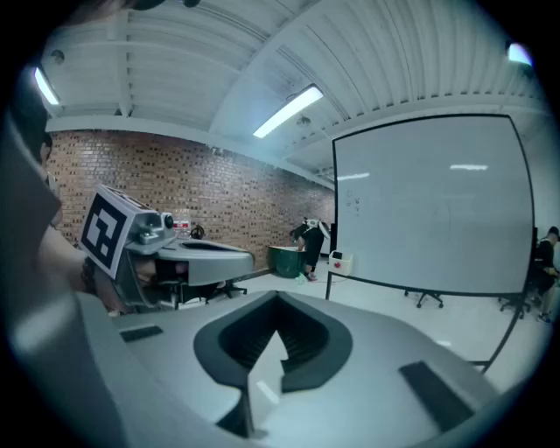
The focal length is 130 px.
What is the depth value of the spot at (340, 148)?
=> ~75.1 cm
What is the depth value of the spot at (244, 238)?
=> ~244.7 cm
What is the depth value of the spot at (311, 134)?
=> ~247.2 cm
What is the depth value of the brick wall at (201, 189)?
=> ~191.0 cm
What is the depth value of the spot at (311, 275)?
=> ~241.7 cm
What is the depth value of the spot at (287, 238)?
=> ~322.8 cm
